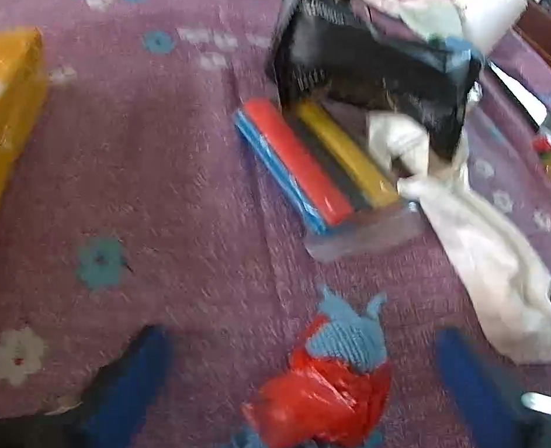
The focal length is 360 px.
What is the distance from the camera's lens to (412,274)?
15.7 cm

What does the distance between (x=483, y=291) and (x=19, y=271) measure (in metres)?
0.203

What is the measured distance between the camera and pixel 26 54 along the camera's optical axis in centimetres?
13.9

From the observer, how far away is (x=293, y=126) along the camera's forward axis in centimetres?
17.2

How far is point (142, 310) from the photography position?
123 millimetres

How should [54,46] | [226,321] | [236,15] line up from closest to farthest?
[226,321] < [54,46] < [236,15]

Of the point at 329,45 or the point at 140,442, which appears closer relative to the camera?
the point at 140,442

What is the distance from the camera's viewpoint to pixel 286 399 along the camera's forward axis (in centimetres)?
8.6

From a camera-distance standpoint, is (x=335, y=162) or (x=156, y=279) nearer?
(x=156, y=279)

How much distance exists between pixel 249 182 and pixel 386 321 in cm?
8.9

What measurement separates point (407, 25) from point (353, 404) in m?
0.402

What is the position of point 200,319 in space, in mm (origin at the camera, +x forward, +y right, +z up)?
(127, -28, -34)

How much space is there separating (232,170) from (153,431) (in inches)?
4.72

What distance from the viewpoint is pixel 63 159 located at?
0.155 m

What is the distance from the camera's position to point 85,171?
6.08 inches

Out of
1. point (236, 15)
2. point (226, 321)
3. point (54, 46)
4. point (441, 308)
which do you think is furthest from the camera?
point (236, 15)

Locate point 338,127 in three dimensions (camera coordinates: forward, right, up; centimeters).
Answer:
(18.1, 3.2, 5.0)

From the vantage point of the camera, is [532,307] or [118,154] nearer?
[532,307]

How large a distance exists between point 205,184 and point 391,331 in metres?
0.104

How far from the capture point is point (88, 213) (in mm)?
142

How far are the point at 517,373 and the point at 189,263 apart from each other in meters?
0.160

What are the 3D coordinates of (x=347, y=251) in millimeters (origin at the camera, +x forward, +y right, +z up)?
(158, 32, -12)

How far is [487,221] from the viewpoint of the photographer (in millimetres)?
154
